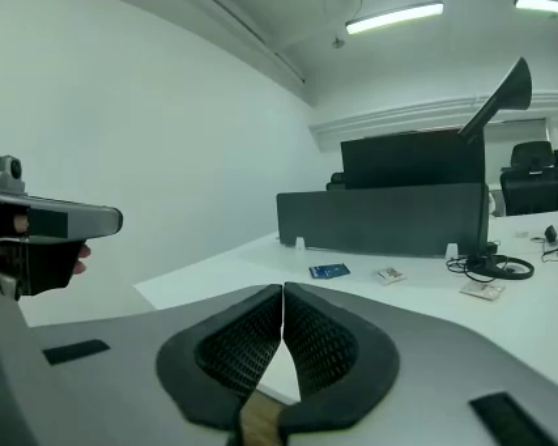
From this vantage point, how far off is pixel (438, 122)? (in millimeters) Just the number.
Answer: 2329
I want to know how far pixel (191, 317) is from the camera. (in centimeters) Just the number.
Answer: 7.2
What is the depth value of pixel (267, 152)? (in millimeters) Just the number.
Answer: 2271
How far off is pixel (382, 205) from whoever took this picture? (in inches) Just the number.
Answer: 25.5
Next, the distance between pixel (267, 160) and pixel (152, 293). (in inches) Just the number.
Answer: 78.5
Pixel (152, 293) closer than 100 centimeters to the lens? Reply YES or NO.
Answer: YES
